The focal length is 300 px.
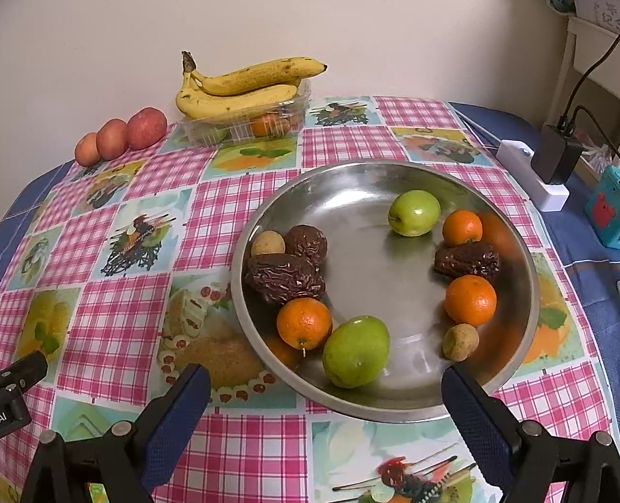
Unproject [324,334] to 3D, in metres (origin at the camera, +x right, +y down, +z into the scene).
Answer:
(0.009, 0.052, 0.178)

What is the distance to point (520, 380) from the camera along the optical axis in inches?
6.21

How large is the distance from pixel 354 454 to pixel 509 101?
0.650m

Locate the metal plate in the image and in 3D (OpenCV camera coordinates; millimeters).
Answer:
(511,353), at (127, 61, 145)

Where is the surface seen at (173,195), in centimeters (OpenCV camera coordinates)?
(-16.3, -7.0, 32.3)

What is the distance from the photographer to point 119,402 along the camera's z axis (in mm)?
174

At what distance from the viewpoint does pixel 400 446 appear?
143 millimetres

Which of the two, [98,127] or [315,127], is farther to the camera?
[98,127]

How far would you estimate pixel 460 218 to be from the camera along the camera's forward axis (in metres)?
0.221

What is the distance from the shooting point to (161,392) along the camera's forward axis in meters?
0.180

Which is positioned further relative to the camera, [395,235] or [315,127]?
[315,127]

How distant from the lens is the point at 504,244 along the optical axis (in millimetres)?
210

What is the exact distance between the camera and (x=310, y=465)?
0.466ft

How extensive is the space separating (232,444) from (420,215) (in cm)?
22.3

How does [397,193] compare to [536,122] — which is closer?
[397,193]

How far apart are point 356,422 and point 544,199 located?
0.316 meters

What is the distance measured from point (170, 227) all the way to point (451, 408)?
0.301m

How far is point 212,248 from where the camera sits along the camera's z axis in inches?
10.54
